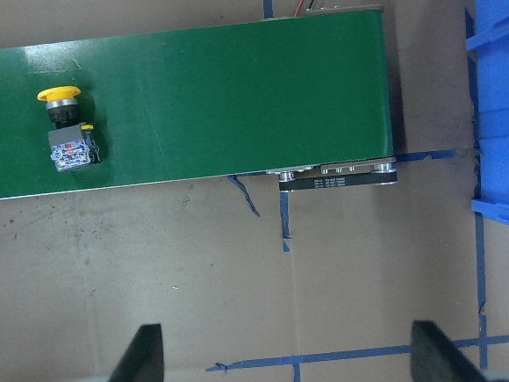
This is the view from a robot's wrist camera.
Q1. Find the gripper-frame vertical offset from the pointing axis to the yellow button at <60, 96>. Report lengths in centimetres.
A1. up 11.7cm

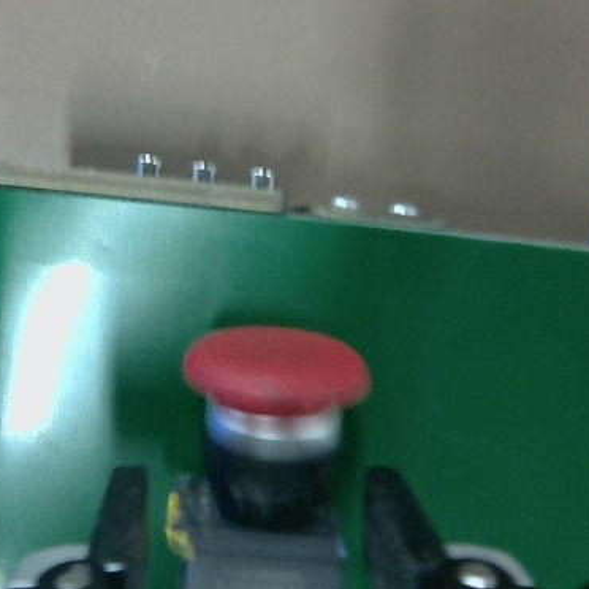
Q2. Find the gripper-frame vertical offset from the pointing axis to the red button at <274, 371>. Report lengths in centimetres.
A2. up 3.0cm

